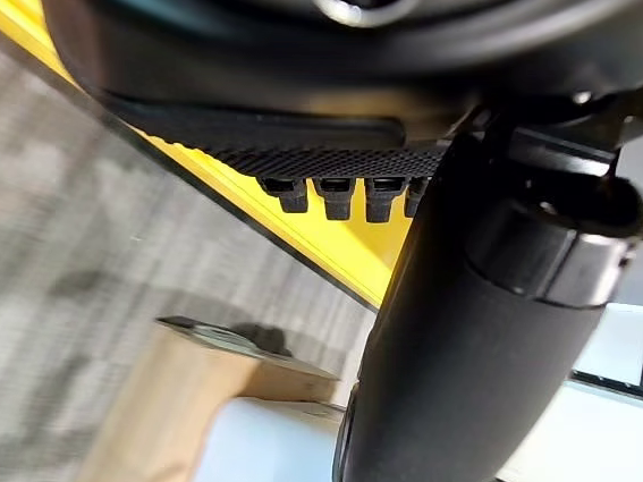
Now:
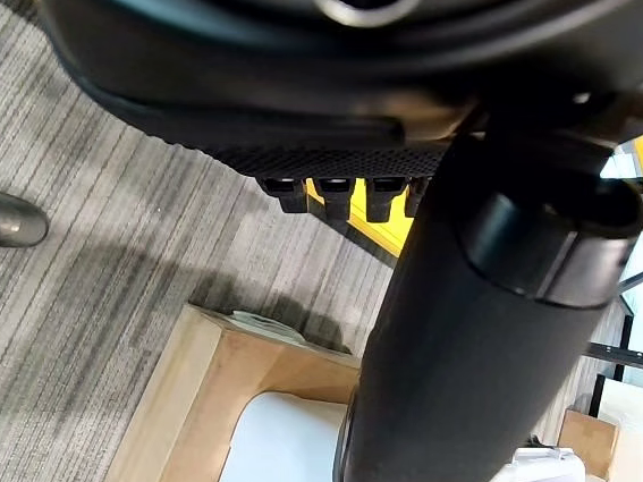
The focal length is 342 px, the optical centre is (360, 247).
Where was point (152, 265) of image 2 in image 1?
[125, 288]
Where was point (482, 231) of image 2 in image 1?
on the gripper
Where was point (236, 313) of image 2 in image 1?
[198, 327]
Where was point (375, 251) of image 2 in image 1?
[318, 268]
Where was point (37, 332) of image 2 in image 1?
[17, 352]
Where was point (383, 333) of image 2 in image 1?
on the gripper
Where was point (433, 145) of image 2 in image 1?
on the gripper
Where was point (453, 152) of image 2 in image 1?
on the gripper
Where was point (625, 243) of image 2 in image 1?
on the gripper
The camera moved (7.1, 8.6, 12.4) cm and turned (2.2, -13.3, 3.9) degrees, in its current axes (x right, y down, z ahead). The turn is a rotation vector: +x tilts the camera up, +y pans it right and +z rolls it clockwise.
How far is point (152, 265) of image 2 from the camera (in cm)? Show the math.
Same point in image 1: (125, 288)
Lens distortion: small
Corrected for the turn = (125, 288) rotated by (-2.2, 13.3, -3.9) degrees = (230, 308)
Shift in x = 230 - 152 = 78 px
Pixels from centre = 230 - 360 = -130 px
Depth = (focal length * move right - pixels from centre * move ahead) / shift = (342 * 7.1 - (-130) * 12.4) / 78 = (2428.2 - (-1612)) / 78 = 4040.2 / 78 = 51.8 cm
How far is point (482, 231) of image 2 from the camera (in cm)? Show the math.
Same point in image 1: it moves with the camera, so can't triangulate
Depth by eye ≈ 5.6 cm
